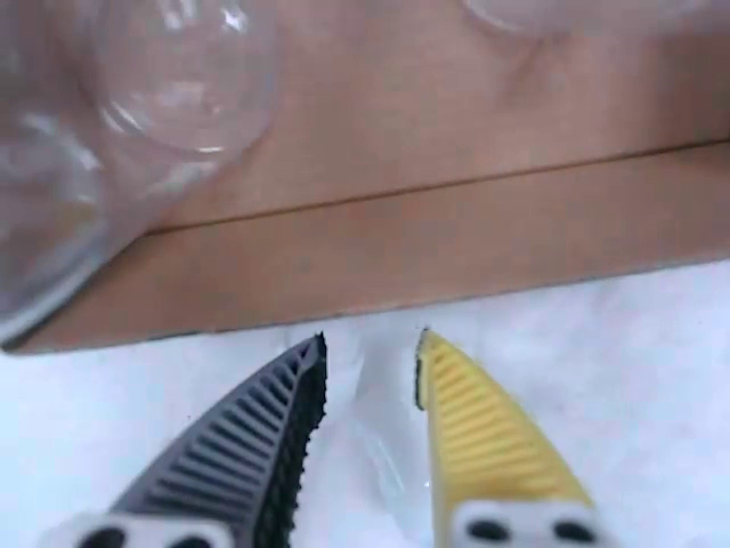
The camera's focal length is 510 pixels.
the spot at pixel [315, 376] distance from lens - 119 millimetres
closer: the spot at pixel [273, 476] or the spot at pixel [641, 288] - the spot at pixel [273, 476]
farther from lens, the spot at pixel [686, 332] or the spot at pixel [606, 91] - the spot at pixel [686, 332]
distance from camera to the spot at pixel [488, 343] - 141 millimetres
Distance (the spot at pixel [273, 476], the spot at pixel [488, 343]) - 74 millimetres
